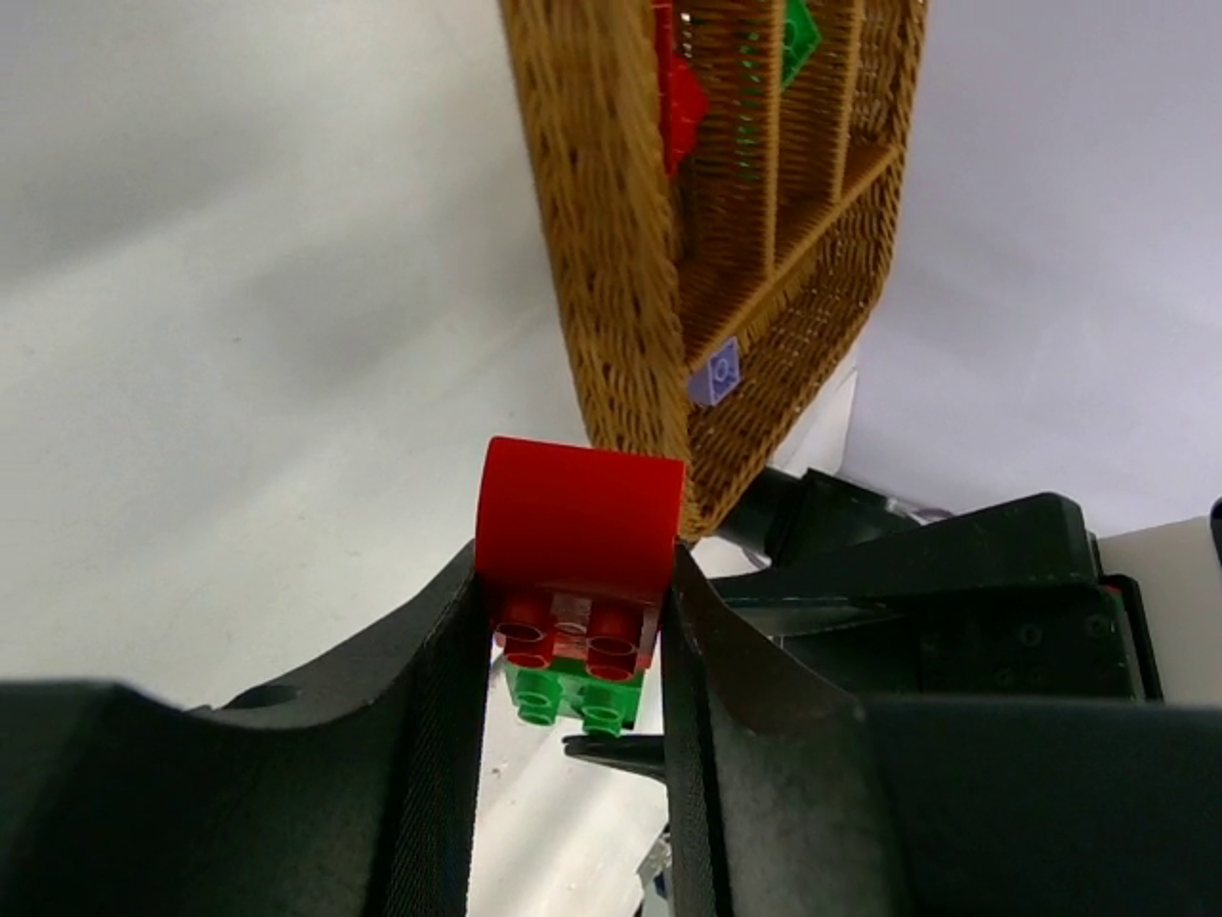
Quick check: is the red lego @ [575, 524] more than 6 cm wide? no
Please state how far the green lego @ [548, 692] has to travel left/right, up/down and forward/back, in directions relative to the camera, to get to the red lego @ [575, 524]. 0.8 cm right, then 4.1 cm up, then 5.1 cm back
